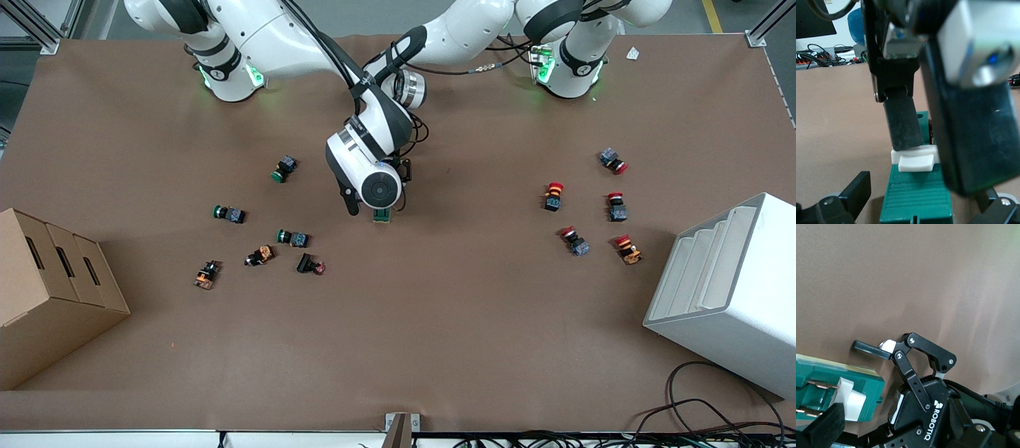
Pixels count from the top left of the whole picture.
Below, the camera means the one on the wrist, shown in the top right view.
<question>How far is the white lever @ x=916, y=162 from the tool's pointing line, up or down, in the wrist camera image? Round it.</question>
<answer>0.03 metres up.</answer>
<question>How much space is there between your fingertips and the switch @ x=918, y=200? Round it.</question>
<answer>0.05 metres.</answer>
